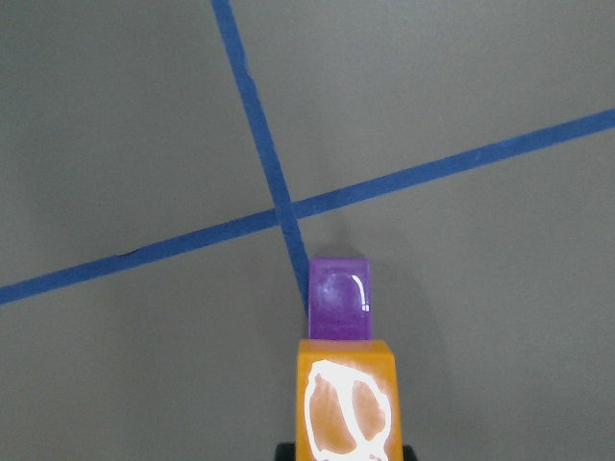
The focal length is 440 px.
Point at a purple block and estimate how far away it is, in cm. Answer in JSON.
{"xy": [338, 297], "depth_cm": 22.1}
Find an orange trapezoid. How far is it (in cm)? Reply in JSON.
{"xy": [348, 404], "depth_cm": 15.2}
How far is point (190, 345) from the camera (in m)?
0.258
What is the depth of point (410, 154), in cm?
24.5
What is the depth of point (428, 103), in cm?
24.4
